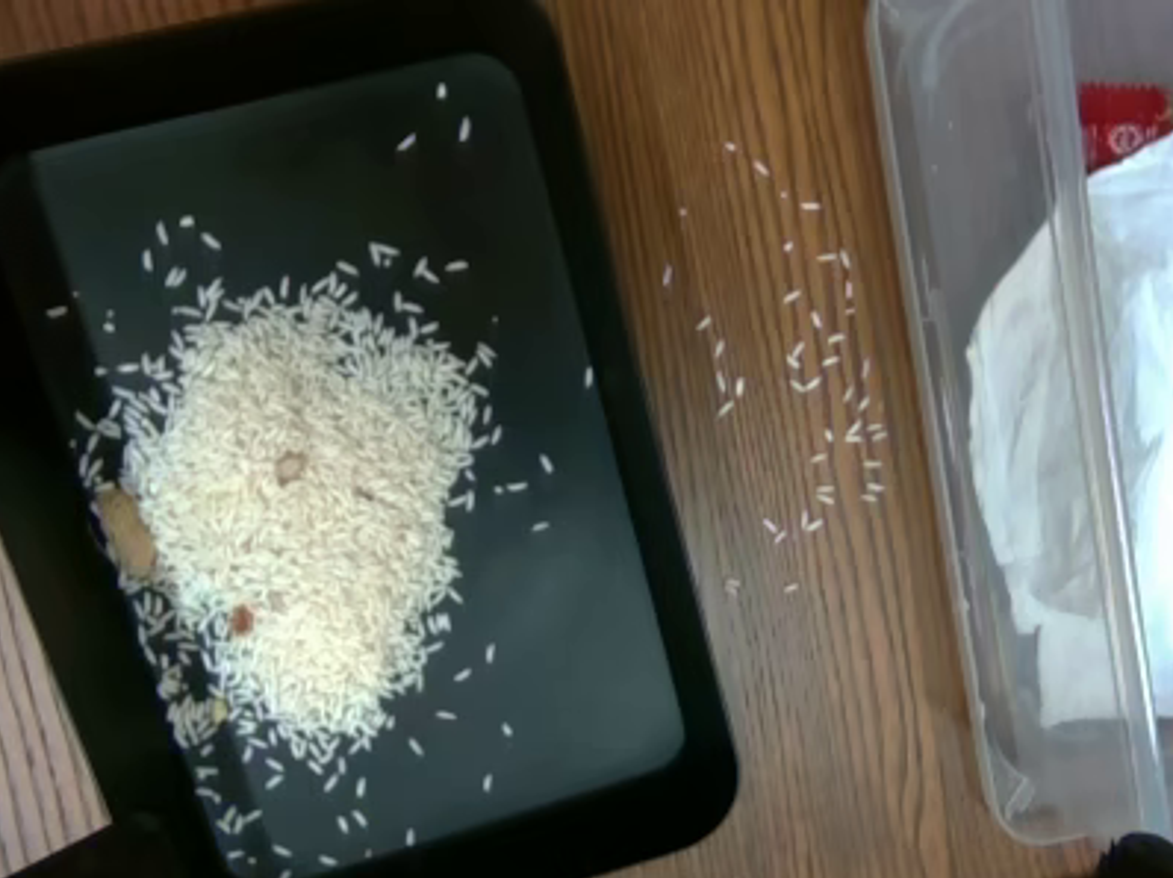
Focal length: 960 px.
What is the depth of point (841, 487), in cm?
34.2
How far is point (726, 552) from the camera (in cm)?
33.9
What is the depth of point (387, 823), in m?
0.33
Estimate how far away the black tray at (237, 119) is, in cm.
30.3
